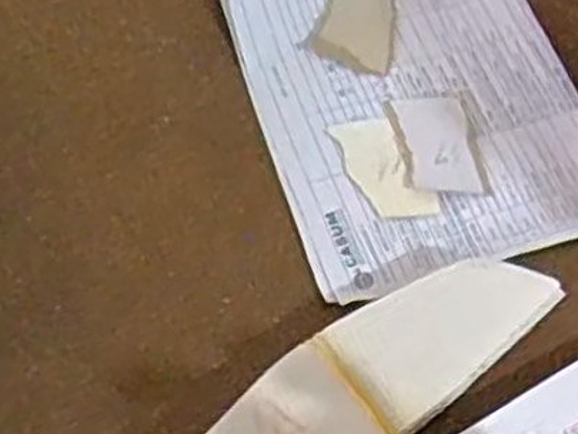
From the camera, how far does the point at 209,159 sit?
1.438 ft

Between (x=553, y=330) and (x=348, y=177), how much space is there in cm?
11.0

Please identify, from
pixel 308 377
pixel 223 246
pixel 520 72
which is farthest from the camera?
pixel 520 72

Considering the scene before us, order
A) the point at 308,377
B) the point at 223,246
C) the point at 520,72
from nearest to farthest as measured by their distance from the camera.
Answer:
1. the point at 308,377
2. the point at 223,246
3. the point at 520,72

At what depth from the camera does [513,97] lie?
1.508ft

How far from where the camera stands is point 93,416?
0.373 metres

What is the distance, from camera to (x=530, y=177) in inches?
17.15

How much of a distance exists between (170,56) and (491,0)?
0.161 meters

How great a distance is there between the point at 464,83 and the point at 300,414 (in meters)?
0.189

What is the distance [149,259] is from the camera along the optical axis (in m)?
0.412

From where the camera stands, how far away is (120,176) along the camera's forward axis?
0.434 m

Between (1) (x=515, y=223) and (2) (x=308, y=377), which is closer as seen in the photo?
(2) (x=308, y=377)

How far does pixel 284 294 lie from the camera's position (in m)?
0.402

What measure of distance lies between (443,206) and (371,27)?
0.104 m

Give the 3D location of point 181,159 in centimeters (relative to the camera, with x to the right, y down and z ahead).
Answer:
(-4.7, -2.5, 43.9)

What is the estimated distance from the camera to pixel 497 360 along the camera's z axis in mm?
376

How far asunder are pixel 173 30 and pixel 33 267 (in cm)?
13.9

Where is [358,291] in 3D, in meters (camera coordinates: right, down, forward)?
(0.029, 0.031, 0.403)

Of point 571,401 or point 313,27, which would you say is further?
point 313,27

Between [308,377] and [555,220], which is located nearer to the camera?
[308,377]

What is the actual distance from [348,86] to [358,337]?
0.139 metres

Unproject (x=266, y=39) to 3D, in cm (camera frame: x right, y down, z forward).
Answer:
(-1.0, -8.4, 46.8)

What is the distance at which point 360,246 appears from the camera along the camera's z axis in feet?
1.360
